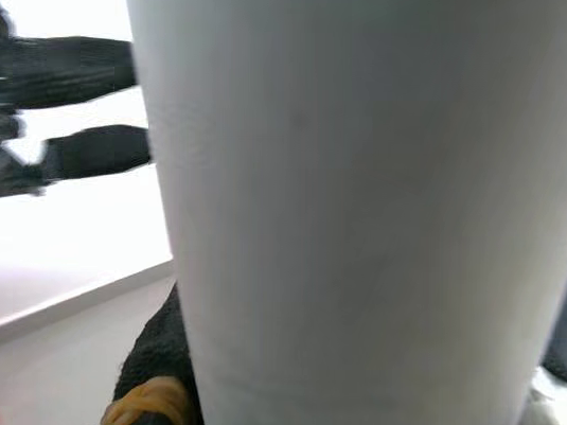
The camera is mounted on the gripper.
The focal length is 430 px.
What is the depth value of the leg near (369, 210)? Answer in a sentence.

The z-distance from the camera to the leg near (369, 210) is 4 centimeters.

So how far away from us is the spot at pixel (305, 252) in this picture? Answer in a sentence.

From the lens, the spot at pixel (305, 252) is about 5 centimeters away.

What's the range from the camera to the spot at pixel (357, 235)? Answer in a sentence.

The z-distance from the camera to the spot at pixel (357, 235) is 4 centimeters.

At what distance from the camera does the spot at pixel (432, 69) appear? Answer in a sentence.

The z-distance from the camera to the spot at pixel (432, 69) is 4 centimeters.

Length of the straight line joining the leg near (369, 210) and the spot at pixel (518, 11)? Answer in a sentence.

The direct distance between the leg near (369, 210) and the spot at pixel (518, 11) works out to 2 centimeters.

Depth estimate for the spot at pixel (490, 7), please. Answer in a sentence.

Measured from the camera, the spot at pixel (490, 7) is 3 centimeters away.

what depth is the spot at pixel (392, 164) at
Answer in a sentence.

The spot at pixel (392, 164) sits 4 centimeters from the camera.

